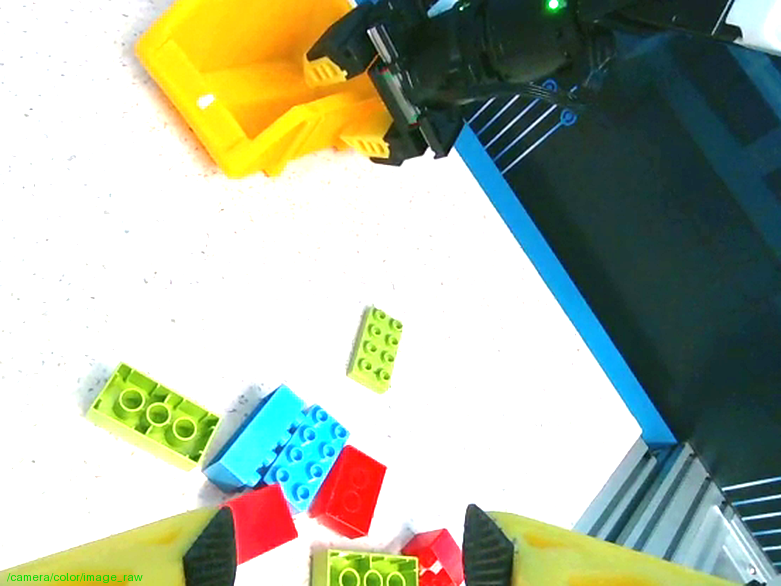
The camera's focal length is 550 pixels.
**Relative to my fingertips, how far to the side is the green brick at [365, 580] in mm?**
The left/right displacement of the green brick at [365, 580] relative to the tool tip is 9 mm to the right.

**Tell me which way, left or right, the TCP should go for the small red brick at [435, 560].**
Relative to the gripper, the small red brick at [435, 560] is on the right.

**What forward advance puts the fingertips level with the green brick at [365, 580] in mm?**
The forward distance from the fingertips along the gripper's axis to the green brick at [365, 580] is 151 mm.

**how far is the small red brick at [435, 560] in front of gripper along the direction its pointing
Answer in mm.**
The fingertips would come level with the small red brick at [435, 560] after a forward move of 174 mm.

